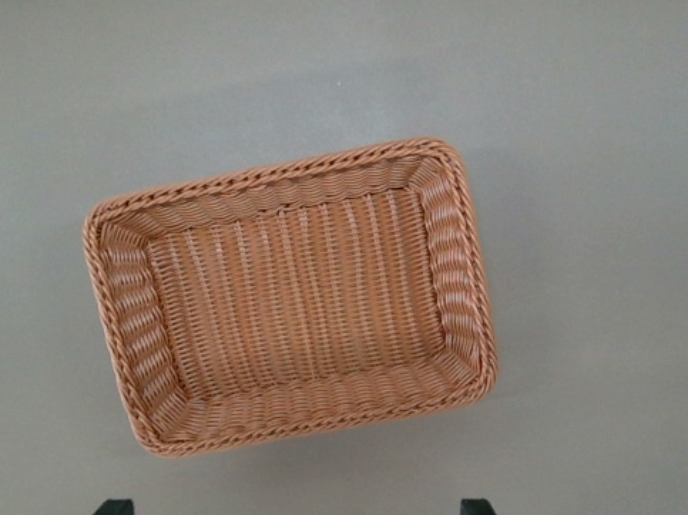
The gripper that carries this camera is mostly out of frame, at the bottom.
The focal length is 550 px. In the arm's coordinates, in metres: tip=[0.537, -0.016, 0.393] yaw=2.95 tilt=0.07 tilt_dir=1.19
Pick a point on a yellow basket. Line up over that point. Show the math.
Yellow basket: pixel (305, 296)
Where the gripper would land: (328, 305)
Error right in the image ≈ -0.022 m
Error up in the image ≈ 0.010 m
Image right, in the arm's axes = (cos(yaw), sin(yaw)) = (cos(2.95), sin(2.95)) = (-0.982, 0.190)
Image up, in the arm's axes = (-sin(yaw), cos(yaw)) = (-0.190, -0.982)
Move = error right * image right + error up * image up = -0.022 * (-0.982, 0.190) + 0.010 * (-0.190, -0.982) = (0.020, -0.014) m
Goal = tip + move = (0.537, -0.016) + (0.020, -0.014) = (0.557, -0.030) m
Length of the move = sqrt(0.020^2 + (-0.014)^2) = 0.024 m
Lined up before the move (within 0.02 m)? 0.024 >= 0.02, so no
